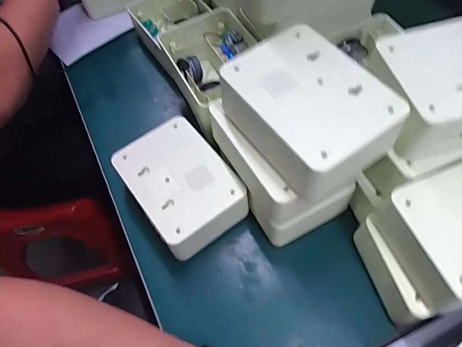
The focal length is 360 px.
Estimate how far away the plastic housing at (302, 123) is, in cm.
32.0
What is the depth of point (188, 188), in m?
0.40
